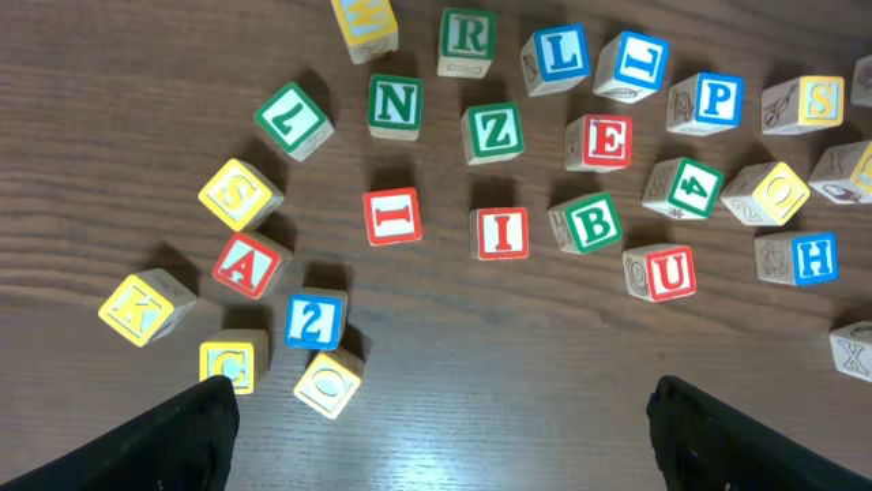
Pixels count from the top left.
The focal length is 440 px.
### To put the block near (150, 302) dead centre, is aiming the camera a bit more to the left the correct fix?
1) yes
2) no
1

### If you sort the block near (150, 302) and the red-bordered cube near (391, 213) by x ascending, which is at index 0, the block near (150, 302) or the red-bordered cube near (391, 213)?
1) the block
2) the red-bordered cube
1

